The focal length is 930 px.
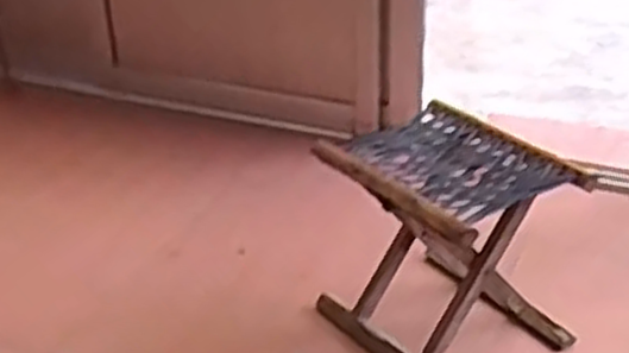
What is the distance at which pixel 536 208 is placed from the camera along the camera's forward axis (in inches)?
62.92

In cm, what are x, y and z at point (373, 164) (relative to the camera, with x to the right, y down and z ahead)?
(8.4, -1.7, 131.3)

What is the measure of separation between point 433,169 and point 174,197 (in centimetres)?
63.7

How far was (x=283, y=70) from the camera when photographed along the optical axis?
1928 millimetres

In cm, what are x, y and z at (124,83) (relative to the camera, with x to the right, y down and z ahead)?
(-40.8, -19.9, 203.3)

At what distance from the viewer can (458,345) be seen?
4.528 feet

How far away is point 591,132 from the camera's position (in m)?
2.200

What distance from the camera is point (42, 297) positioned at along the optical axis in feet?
5.054

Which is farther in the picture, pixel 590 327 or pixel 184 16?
pixel 184 16

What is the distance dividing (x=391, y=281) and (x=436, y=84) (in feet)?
3.587

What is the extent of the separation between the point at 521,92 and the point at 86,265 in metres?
1.310

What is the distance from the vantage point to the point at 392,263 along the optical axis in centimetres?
140.1

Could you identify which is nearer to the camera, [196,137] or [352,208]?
[352,208]

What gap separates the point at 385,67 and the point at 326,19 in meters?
0.151

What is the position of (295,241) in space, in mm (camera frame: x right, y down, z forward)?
(-33, 113, 1616)

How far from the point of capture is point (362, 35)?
6.094 feet

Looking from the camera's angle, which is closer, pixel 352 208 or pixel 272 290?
pixel 272 290

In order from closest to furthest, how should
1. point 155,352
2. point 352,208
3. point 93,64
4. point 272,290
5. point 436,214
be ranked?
1. point 436,214
2. point 155,352
3. point 272,290
4. point 352,208
5. point 93,64

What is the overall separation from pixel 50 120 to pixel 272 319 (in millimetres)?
812

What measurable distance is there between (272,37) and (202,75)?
0.582 ft

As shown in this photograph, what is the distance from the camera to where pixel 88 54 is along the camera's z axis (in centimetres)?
207.3

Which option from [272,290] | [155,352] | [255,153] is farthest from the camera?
[255,153]

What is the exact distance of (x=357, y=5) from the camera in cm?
183.4
